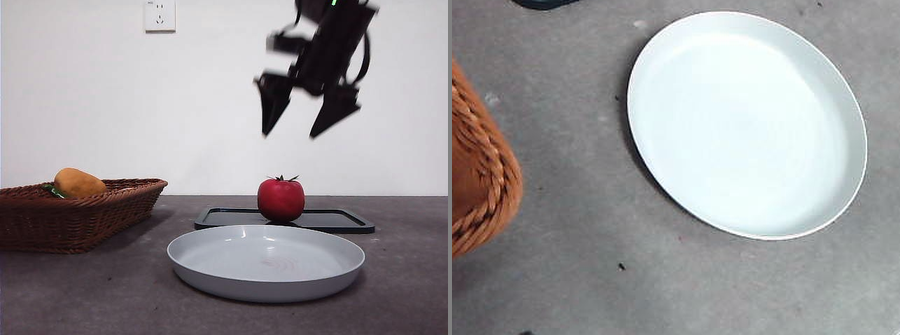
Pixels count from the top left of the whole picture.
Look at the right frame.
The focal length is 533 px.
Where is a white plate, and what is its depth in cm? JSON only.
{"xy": [747, 125], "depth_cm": 40.6}
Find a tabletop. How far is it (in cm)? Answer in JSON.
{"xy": [707, 334], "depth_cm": 34.2}
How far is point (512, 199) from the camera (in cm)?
26.8
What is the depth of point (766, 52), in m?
0.433
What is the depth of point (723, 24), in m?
0.417
